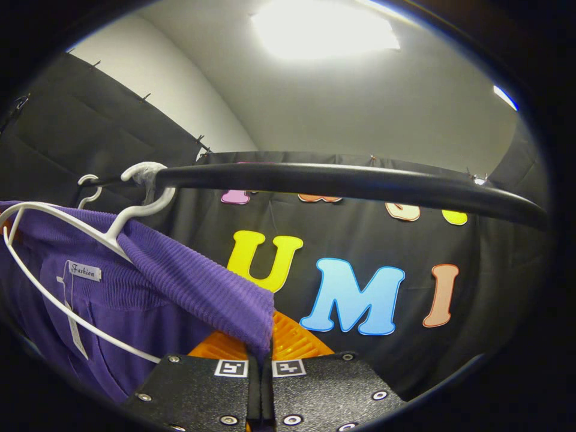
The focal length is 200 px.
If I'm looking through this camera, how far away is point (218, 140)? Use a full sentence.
Point (218, 140) lies at roughly 223.9 centimeters from the camera.
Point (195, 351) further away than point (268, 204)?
no
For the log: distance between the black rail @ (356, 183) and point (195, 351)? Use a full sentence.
As the crow flies, the black rail @ (356, 183) to point (195, 351) is 12.8 centimeters.
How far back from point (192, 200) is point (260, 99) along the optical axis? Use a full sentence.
From the viewpoint, point (260, 99) is farther than point (192, 200) by approximately 118.5 centimeters.
